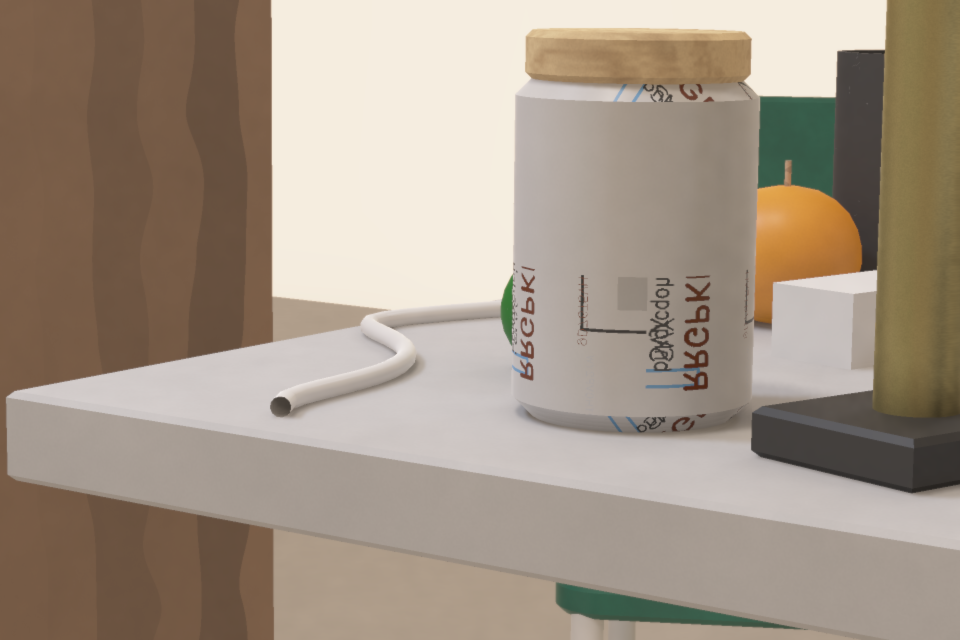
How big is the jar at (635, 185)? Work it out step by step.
Actual span ≈ 12.1 cm
Edge pixels: (630, 431), (639, 28)
Apparent span = √((639 − 630)² + (431 − 28)²) = 403 px
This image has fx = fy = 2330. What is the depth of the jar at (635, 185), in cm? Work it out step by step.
Distance from the camera = focal length × actual span ÷ apparent span = 2330 × 12.1 ÷ 403 = 70.0 cm
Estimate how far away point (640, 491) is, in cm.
62.9
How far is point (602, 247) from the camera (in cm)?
69.5
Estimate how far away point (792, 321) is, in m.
0.842
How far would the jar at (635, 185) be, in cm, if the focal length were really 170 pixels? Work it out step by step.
Distance from the camera = focal length × actual span ÷ apparent span = 170 × 12.1 ÷ 403 = 5.1 cm
